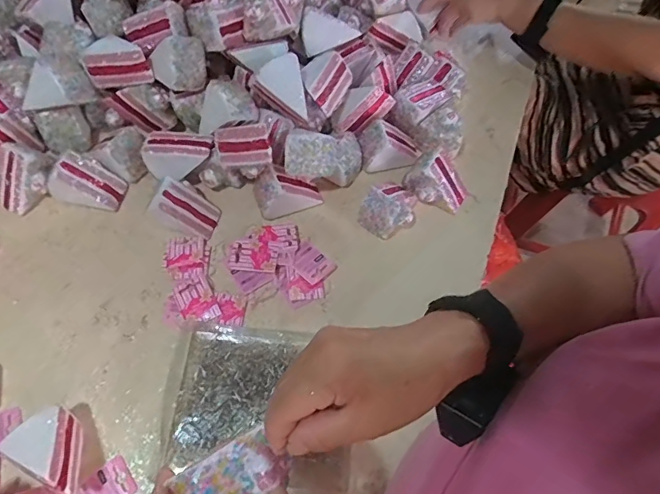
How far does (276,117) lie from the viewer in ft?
2.20

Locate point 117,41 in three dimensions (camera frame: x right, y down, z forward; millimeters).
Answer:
(-307, -298, 659)

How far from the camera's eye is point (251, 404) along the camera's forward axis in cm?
54.8

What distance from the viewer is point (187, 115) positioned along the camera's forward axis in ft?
2.22

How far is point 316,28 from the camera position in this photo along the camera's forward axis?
0.71m

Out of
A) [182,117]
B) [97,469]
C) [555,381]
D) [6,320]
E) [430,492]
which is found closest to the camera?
[555,381]

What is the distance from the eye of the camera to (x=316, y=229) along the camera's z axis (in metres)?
0.68

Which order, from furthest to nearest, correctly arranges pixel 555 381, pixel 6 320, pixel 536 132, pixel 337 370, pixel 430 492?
pixel 536 132 > pixel 6 320 > pixel 430 492 > pixel 555 381 > pixel 337 370

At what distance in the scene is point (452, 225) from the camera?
0.71m

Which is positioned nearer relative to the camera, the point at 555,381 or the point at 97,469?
the point at 555,381

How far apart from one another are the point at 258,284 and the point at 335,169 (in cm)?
19.3

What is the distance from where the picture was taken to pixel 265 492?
10.69 inches

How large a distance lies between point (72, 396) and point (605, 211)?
7.115 feet

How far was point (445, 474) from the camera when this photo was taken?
1.062ft

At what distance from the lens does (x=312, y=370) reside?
9.65 inches

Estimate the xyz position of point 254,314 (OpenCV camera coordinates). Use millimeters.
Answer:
(-98, 88, 595)

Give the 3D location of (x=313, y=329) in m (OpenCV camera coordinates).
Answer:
(-0.021, 0.108, 0.597)

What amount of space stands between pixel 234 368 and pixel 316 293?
0.460 feet

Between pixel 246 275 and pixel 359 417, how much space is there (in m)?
0.39

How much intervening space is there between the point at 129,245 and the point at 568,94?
112.7cm

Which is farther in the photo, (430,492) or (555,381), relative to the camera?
(430,492)

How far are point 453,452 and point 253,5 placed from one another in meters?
0.61
